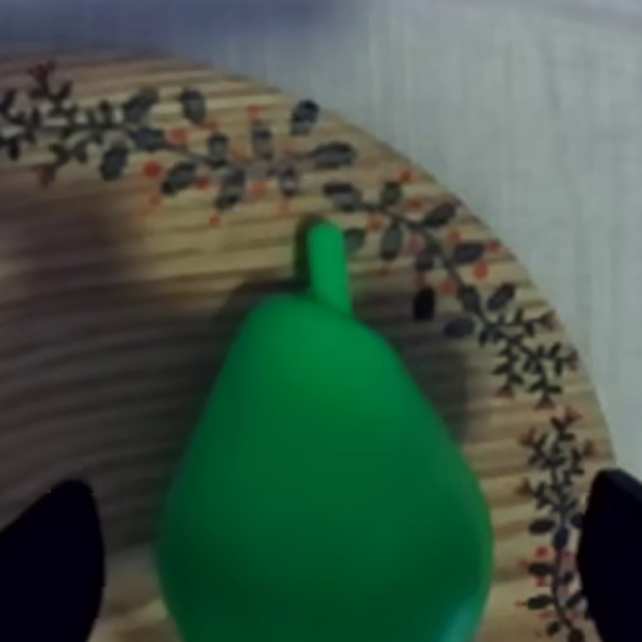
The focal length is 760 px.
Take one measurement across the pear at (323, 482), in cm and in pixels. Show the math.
Physical span ≈ 6.5 cm
Endpoints: (160, 572), (440, 418)
Apparent span = √((440 − 160)² + (572 − 418)²) = 320 px
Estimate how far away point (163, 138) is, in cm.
15.8
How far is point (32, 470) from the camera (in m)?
0.171
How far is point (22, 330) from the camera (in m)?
0.161
